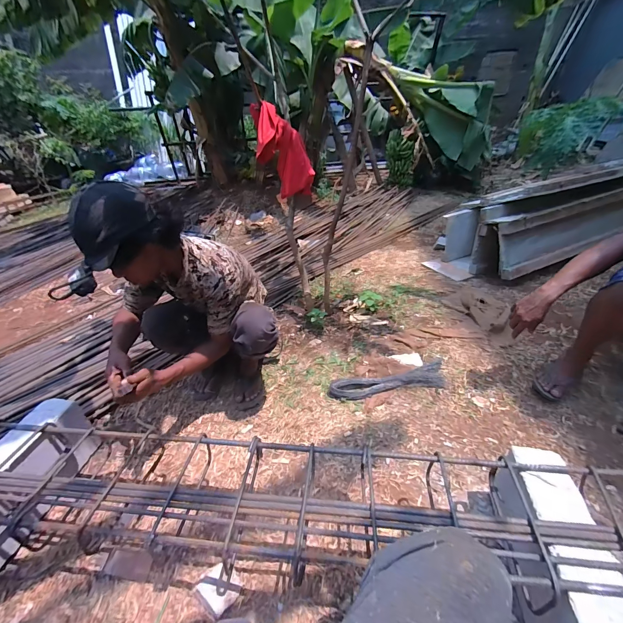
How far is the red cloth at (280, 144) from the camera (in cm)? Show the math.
Edges: (261, 101), (297, 194)
Physical size ~ 39.3 cm
Size in pixels = sqrt((297 - 261)**2 + (194 - 101)**2) = 100 px
Focal length ~ 300 px
Depth = focal length * physical size / size in pixels = 300 * 39.3 / 100 = 117.9 cm
